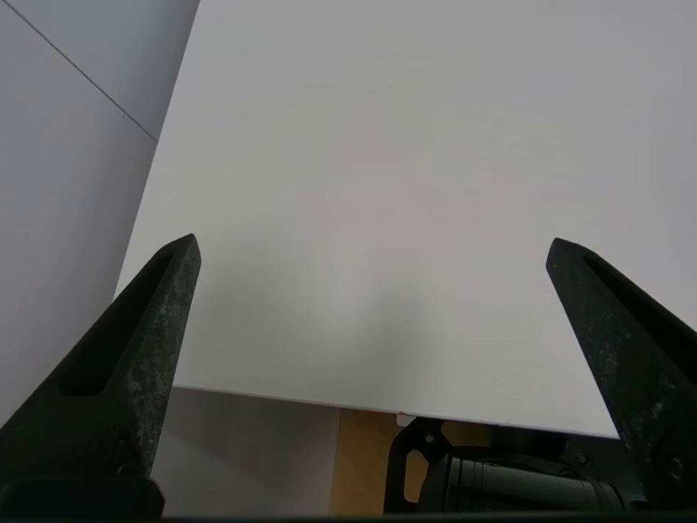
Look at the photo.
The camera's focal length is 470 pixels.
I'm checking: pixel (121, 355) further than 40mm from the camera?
yes
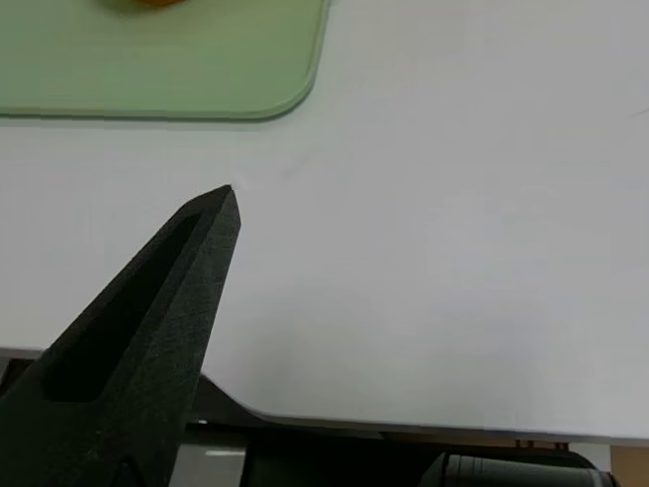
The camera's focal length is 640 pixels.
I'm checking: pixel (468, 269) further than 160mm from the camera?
yes
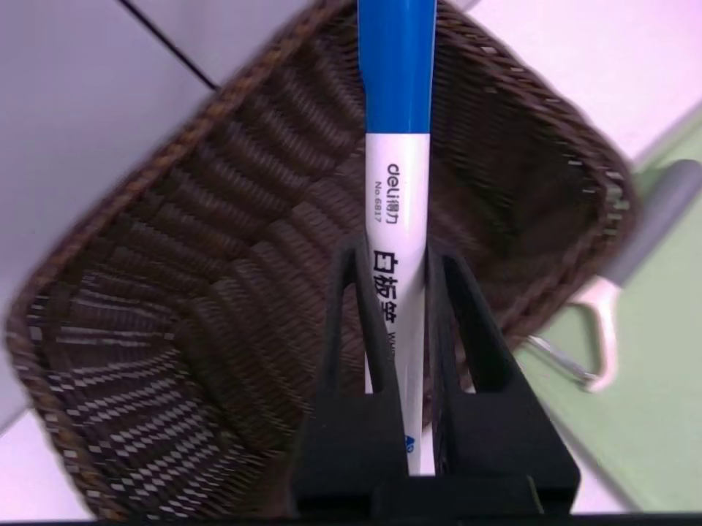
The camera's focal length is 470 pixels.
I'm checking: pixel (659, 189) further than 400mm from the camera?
no
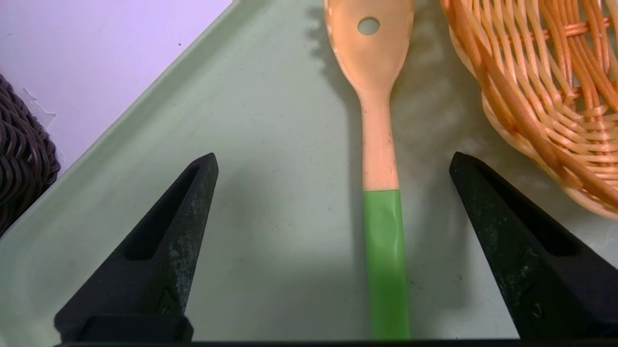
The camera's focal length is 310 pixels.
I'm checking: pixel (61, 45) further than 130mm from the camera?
yes
